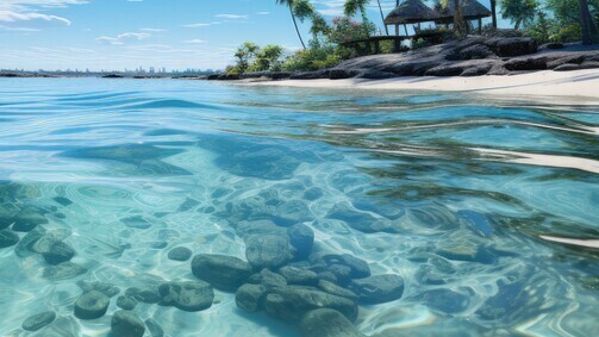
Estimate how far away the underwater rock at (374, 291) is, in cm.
186.1
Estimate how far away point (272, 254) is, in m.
2.195
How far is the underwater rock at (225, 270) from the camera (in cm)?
204.5
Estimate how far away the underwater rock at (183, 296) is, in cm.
187.6
